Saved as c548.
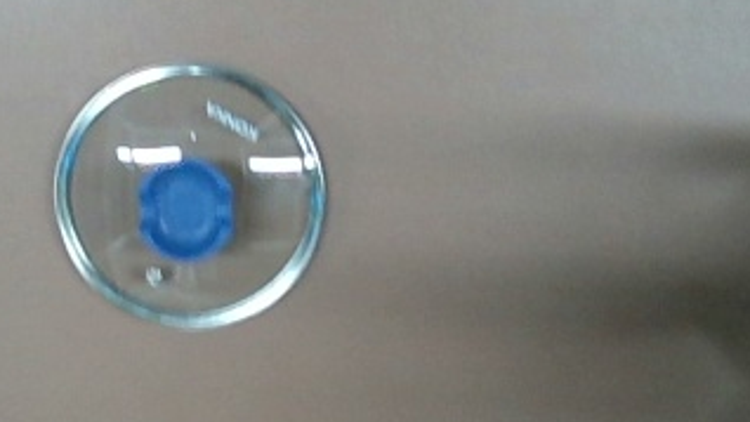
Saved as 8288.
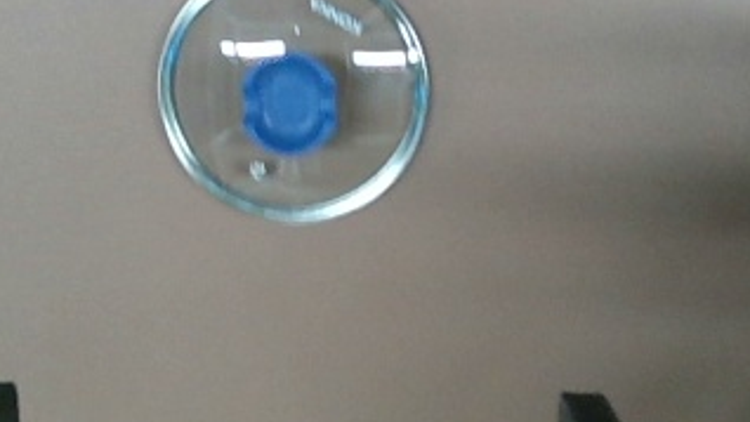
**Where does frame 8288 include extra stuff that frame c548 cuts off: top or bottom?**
bottom

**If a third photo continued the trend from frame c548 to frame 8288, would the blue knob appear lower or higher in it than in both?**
higher

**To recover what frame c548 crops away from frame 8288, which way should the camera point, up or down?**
down

